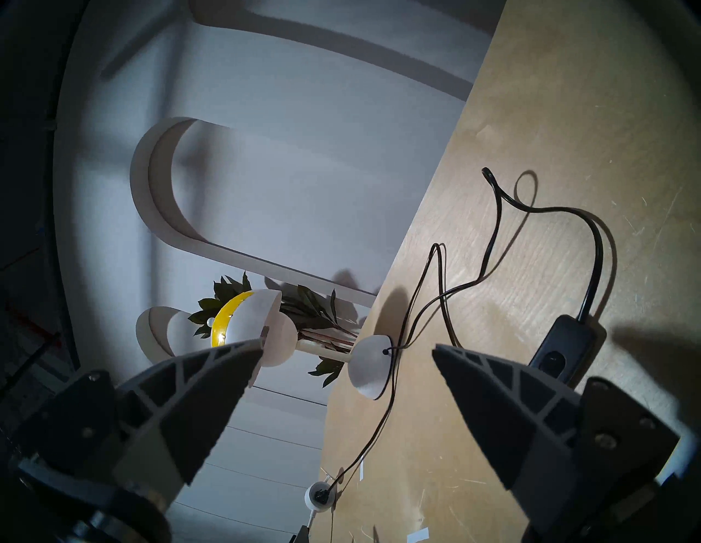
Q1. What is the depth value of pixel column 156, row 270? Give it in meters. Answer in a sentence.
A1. That's 1.715 m.

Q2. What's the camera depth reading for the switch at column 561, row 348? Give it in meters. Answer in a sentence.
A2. It's 0.142 m away.

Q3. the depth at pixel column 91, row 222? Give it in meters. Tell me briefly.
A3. Depth: 1.585 m.

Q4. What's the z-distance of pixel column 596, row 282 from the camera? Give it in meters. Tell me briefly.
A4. Around 0.132 m.

